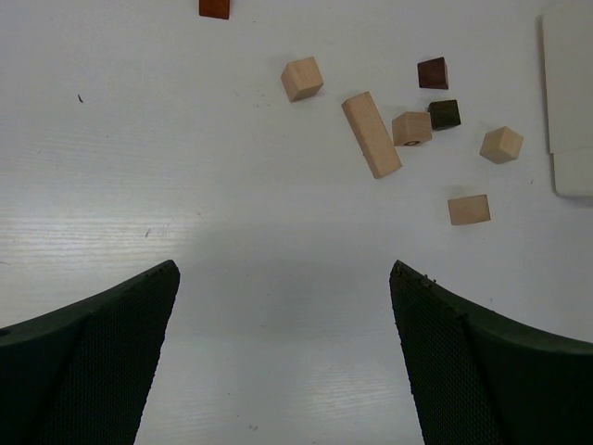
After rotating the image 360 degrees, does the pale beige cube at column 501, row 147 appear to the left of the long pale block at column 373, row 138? No
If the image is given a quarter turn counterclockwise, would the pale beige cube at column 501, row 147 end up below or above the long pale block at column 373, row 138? Above
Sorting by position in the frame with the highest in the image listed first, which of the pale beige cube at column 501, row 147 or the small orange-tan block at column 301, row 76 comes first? The small orange-tan block
